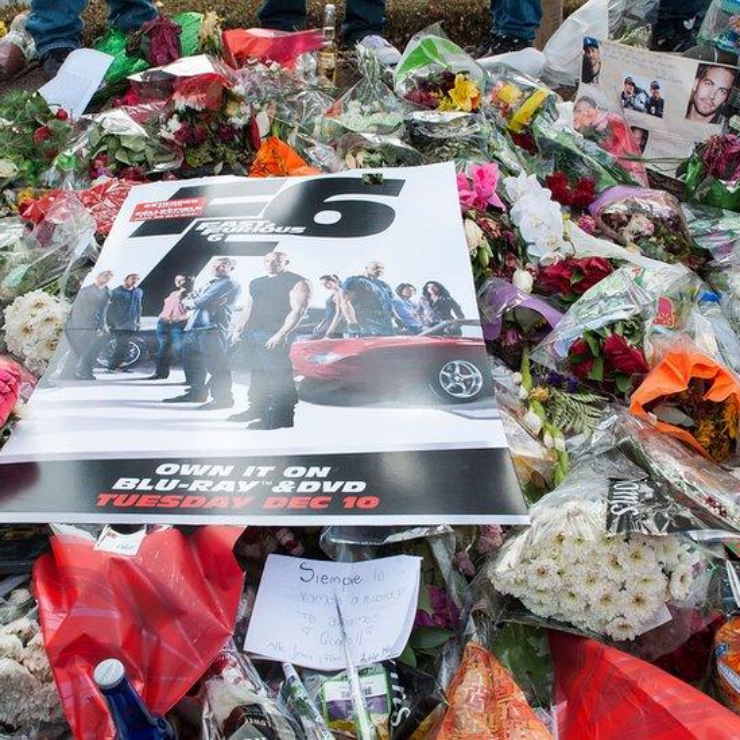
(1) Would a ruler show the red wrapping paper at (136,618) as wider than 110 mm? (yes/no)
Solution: yes
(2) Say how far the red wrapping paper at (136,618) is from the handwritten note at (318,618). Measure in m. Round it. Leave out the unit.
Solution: 0.21
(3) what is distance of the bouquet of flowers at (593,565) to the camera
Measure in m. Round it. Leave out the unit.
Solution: 1.02
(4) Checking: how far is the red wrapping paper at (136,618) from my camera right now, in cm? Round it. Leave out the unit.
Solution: 105
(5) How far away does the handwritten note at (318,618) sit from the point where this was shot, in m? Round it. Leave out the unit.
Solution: 1.08
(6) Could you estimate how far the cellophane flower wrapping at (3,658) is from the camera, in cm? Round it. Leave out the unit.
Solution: 99
